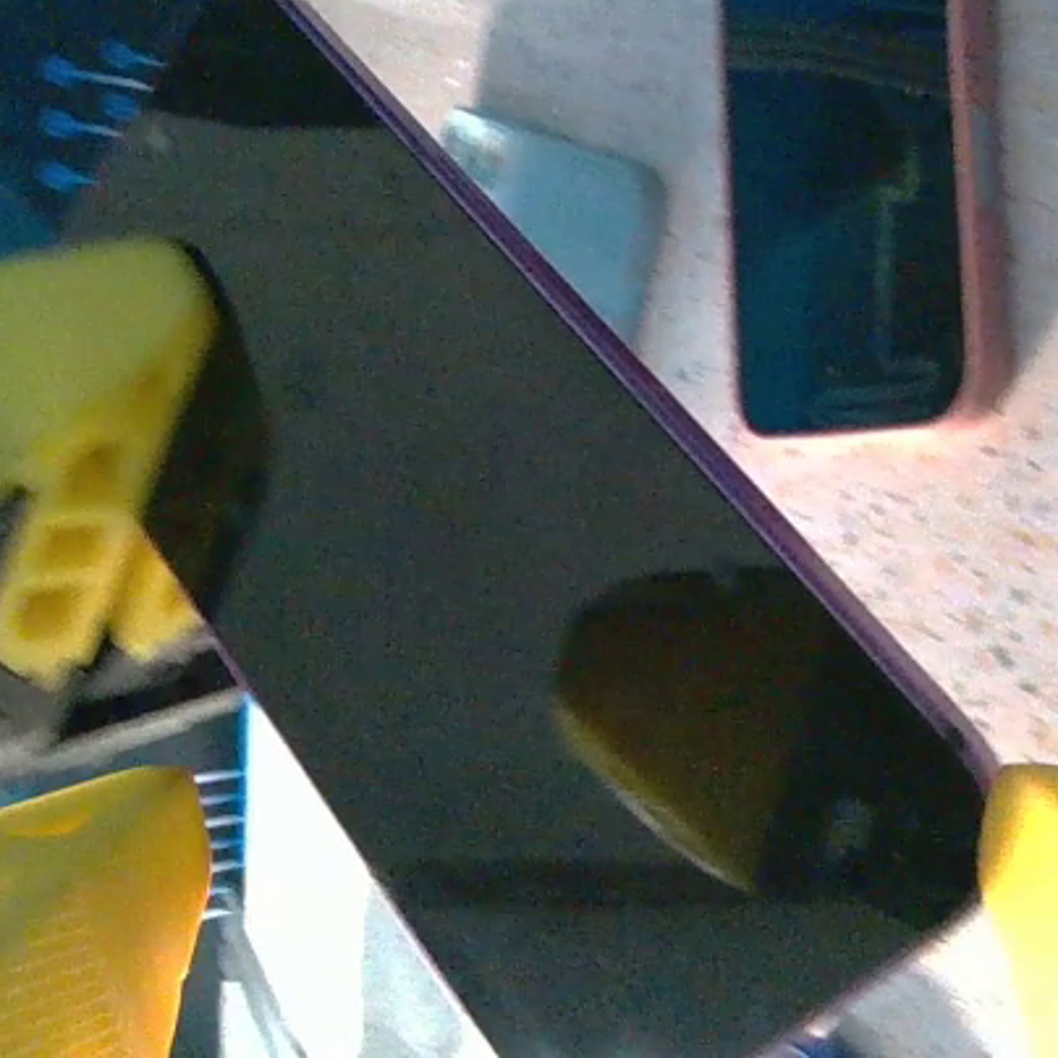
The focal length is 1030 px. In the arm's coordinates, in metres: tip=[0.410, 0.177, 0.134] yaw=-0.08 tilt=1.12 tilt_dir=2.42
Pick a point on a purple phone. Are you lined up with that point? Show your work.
Purple phone: at (522, 532)
Where the gripper would land if lowered vertically: (679, 806)
Error right in the picture ≈ -0.019 m
Error up in the picture ≈ 0.027 m
Picture right, in the arm's axes = (cos(yaw), sin(yaw)) = (cos(-0.08), sin(-0.08)) = (0.997, -0.080)
Picture up, in the arm's axes = (-sin(yaw), cos(yaw)) = (0.080, 0.997)
Move = error right × picture right + error up × picture up = -0.019 × (0.997, -0.080) + 0.027 × (0.080, 0.997) = (-0.017, 0.028) m
New position = tip + move = (0.410, 0.177) + (-0.017, 0.028) = (0.393, 0.205) m
Length of the move = √((-0.017)² + 0.028²) = 0.033 m
Lined up (within 0.02 m)? 0.033 ≥ 0.02, so no
